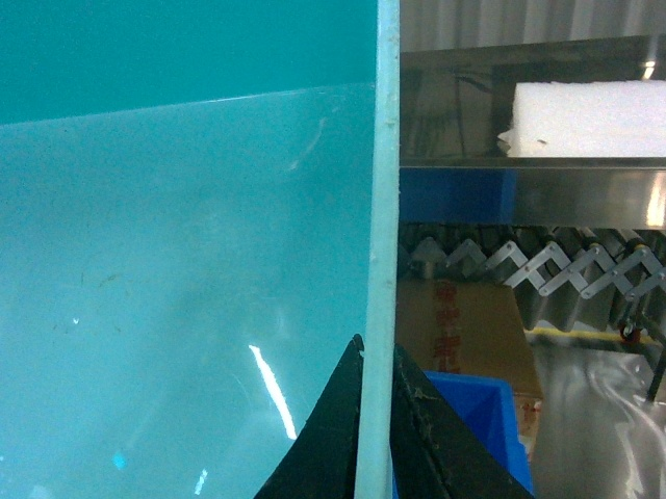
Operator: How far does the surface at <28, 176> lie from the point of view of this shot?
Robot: About 20.5 centimetres from the camera.
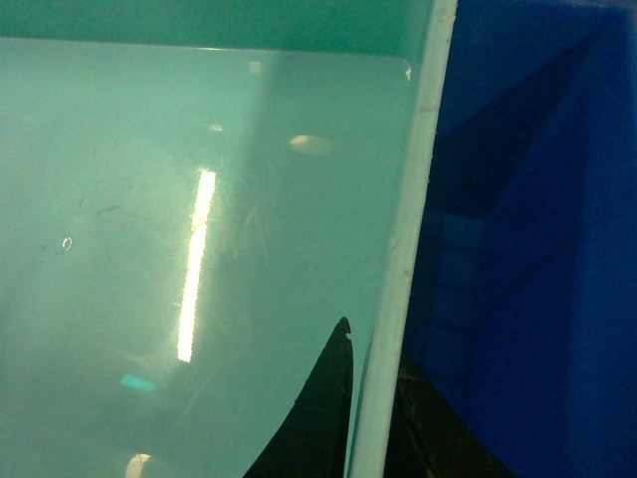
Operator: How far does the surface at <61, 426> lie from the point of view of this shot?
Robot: About 15.8 centimetres from the camera.
